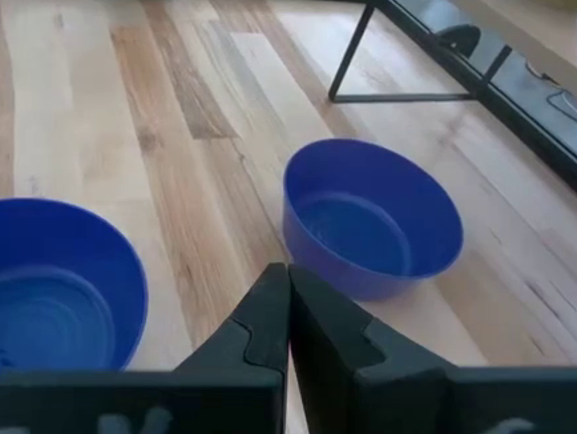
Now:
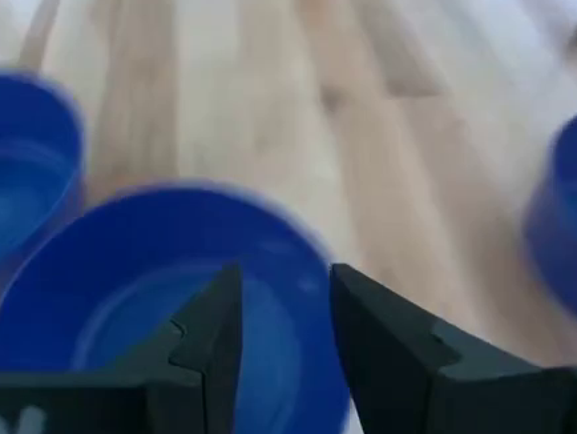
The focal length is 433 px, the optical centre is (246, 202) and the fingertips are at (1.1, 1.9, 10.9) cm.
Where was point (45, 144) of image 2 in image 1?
out of view
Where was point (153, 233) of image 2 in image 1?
out of view
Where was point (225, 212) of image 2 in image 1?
[62, 220]
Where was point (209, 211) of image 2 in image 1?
[48, 219]
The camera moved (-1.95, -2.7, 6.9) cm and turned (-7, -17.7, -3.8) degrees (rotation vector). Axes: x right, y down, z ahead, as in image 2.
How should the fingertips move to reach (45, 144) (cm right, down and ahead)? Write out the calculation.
Match in image 1: out of view, so can't triangulate
Estimated depth ≈ 22.5 cm
Right of the camera = (x - centre x) * depth / focal length = (45 - 246) * 22.5 / 433 = -10.4 cm
Down from the camera = (y - centre y) * depth / focal length = (144 - 202) * 22.5 / 433 = -3.0 cm
From the fingertips = (right, down, depth) - fingertips = (-10.4, -3.0, 22.5) - (1.1, 1.9, 10.9) = (-11.5, -4.9, 11.6) cm
Between the fingers? no
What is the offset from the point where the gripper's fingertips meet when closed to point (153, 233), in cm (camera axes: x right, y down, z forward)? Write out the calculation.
Match in image 1: out of view, so can't triangulate
Estimated depth ≈ 18.0 cm
Right of the camera = (x - centre x) * depth / focal length = (153 - 246) * 18.0 / 433 = -3.9 cm
Down from the camera = (y - centre y) * depth / focal length = (233 - 202) * 18.0 / 433 = 1.3 cm
From the fingertips = (right, down, depth) - fingertips = (-3.9, 1.3, 18.0) - (1.1, 1.9, 10.9) = (-5.0, -0.6, 7.1) cm
Between the fingers? no
